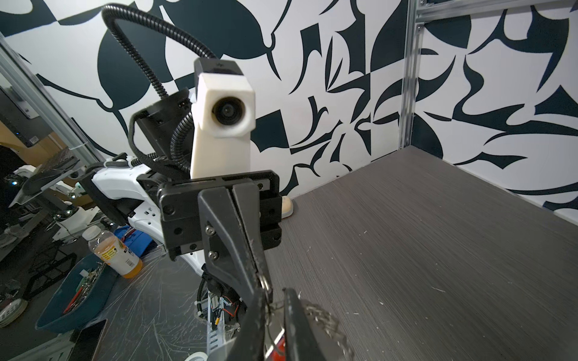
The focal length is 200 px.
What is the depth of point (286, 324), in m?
0.07
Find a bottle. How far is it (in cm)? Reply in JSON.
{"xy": [105, 245], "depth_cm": 61.5}
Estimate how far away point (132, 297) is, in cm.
61.9
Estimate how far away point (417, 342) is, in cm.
36.5
